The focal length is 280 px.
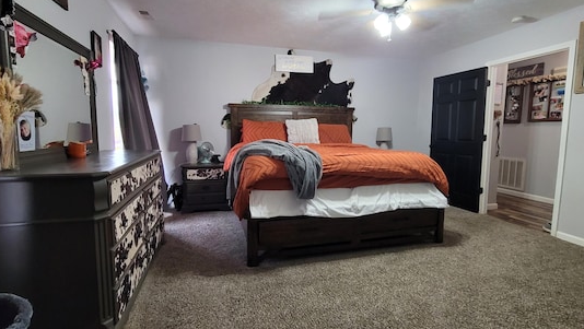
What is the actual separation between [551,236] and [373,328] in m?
2.67

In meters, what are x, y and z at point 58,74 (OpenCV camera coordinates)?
(-1.56, -0.60, 1.86)

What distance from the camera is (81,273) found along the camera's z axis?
1.30 meters

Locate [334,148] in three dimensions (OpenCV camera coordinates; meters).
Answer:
(0.53, -0.21, 3.59)

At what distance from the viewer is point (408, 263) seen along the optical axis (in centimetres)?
233

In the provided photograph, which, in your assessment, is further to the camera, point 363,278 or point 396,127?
point 396,127

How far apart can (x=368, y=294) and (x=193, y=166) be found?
8.63 feet

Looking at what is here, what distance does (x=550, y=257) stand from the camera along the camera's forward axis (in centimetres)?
250

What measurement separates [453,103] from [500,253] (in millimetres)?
2405

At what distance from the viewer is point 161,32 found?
359 cm

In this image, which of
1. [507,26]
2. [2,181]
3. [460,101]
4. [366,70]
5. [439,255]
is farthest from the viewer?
[366,70]

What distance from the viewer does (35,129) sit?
63.3 inches

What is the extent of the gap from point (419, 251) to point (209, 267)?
1812 mm

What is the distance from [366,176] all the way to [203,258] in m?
1.55

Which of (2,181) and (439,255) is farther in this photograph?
(439,255)

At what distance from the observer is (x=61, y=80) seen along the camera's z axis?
1896mm

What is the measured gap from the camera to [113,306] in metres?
1.39

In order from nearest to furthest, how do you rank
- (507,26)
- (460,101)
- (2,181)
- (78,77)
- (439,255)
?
1. (2,181)
2. (78,77)
3. (439,255)
4. (507,26)
5. (460,101)

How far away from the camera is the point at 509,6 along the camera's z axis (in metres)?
2.76

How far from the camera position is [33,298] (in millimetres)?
1265

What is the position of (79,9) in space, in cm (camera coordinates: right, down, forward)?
(-167, -122, 217)

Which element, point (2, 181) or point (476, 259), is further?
point (476, 259)

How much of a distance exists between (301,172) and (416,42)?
9.75 ft
